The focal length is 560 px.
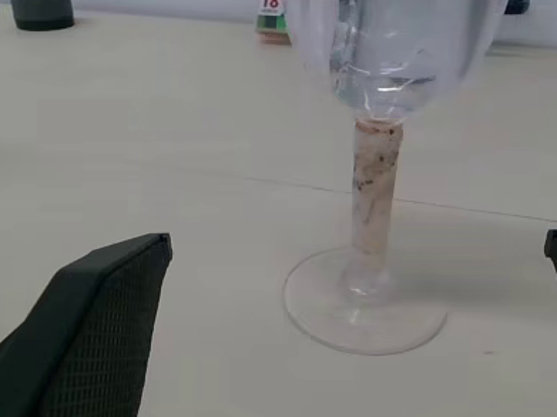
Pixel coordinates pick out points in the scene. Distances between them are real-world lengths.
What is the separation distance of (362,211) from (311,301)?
0.055 meters

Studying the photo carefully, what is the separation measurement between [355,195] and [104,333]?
0.146 m

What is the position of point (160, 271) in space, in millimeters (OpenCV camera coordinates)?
(-21, 11, 100)

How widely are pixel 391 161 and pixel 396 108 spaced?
22 mm

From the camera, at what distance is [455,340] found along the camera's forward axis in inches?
8.79

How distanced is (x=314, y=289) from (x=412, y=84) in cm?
10.6

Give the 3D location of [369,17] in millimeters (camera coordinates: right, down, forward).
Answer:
(28, -59, 171)

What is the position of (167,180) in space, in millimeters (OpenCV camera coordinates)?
(-66, -17, 340)

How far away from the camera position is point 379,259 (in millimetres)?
226

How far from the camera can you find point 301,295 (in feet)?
0.812

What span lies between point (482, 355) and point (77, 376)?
0.607 feet

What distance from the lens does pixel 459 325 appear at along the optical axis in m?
0.232

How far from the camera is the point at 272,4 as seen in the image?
1.995 ft

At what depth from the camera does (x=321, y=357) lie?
0.709 feet

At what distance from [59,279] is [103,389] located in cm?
1.6

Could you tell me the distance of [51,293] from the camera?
0.238 feet

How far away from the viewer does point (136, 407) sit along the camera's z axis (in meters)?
0.084

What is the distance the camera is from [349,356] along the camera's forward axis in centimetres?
21.7
